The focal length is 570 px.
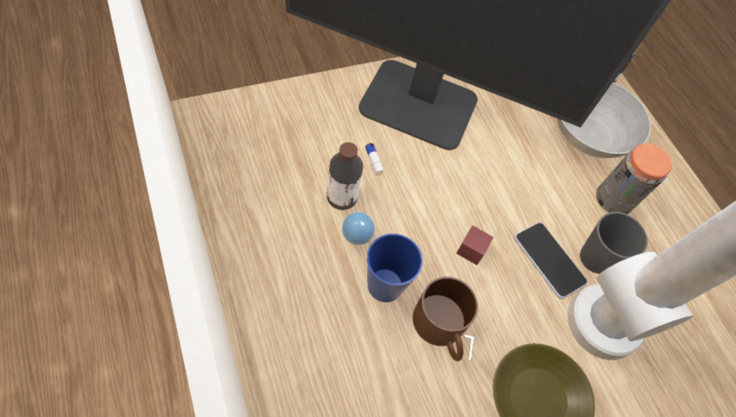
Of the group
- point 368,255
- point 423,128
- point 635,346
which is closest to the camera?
point 368,255

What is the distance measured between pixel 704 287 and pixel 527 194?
0.40 meters

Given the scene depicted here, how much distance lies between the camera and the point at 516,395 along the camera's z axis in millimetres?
903

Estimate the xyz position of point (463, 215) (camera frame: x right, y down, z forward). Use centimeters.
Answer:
(18.0, 1.4, 106.2)

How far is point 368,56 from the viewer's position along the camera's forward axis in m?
2.21

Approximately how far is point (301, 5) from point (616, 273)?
2.415 feet

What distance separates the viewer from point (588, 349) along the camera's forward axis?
948mm

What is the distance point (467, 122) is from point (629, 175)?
0.33 metres

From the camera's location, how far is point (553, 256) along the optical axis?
3.382 feet

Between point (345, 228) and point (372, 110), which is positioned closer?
point (345, 228)

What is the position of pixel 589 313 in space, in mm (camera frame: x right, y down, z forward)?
(374, 176, 954)

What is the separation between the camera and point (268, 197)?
3.394 ft

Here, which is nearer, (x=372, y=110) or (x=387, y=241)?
(x=387, y=241)

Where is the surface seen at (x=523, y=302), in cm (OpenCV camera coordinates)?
(27.2, 16.4, 98.8)

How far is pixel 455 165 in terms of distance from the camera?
1117 millimetres

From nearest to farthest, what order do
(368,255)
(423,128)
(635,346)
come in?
1. (368,255)
2. (635,346)
3. (423,128)

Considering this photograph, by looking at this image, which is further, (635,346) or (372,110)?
(372,110)

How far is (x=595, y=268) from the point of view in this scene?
1014 millimetres

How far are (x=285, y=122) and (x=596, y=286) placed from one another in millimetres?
651

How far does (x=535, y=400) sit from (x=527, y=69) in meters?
0.56

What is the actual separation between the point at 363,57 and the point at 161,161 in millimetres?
1832

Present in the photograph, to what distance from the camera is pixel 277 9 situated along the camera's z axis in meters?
2.28

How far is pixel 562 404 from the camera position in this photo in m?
0.91
